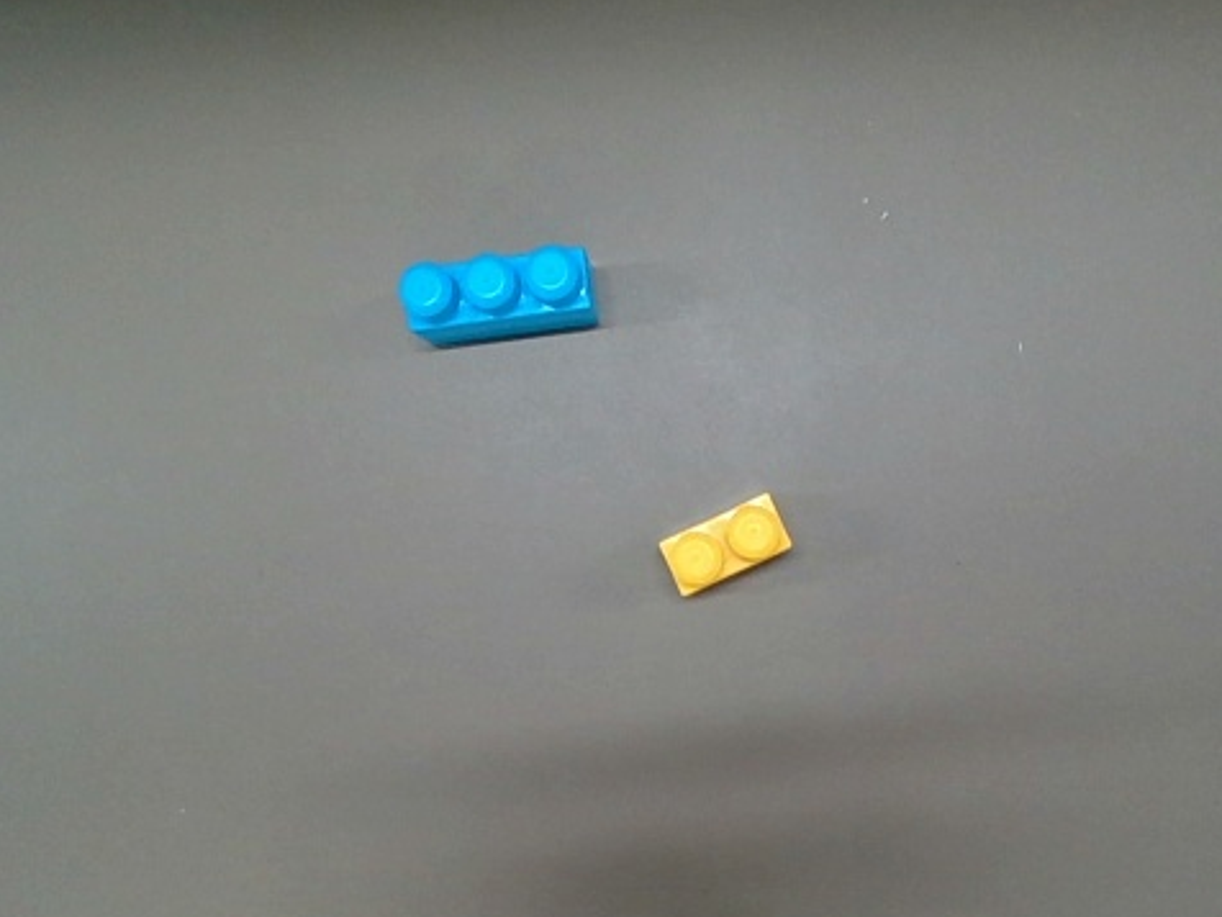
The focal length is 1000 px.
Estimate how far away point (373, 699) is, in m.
0.557
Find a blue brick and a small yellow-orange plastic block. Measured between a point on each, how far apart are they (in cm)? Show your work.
Blue brick: at (491, 296), depth ≈ 49.4 cm
Small yellow-orange plastic block: at (743, 535), depth ≈ 50.4 cm
Difference across the image ≈ 17.2 cm
Depth difference = 50.4 - 49.4 = 1.0 cm
Total distance = √(difference across the image² + depth difference²) = √(17.2² + 1.0²) = 17.2 cm
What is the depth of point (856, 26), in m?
0.525
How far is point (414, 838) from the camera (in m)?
0.562
